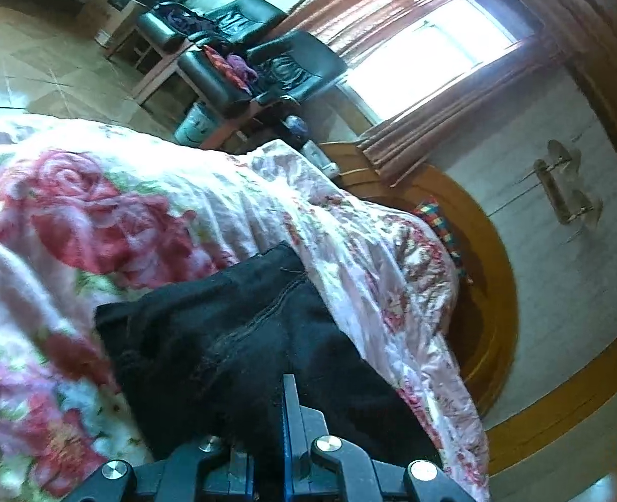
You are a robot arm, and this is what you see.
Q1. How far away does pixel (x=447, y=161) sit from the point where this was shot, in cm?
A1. about 176.7 cm

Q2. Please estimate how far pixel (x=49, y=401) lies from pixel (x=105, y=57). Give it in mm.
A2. about 2484 mm

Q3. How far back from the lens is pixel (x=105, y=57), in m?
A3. about 1.552 m

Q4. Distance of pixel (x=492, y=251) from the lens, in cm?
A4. about 172.5 cm

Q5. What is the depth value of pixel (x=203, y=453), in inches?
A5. about 2.7 in

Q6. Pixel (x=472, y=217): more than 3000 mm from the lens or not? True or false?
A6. false

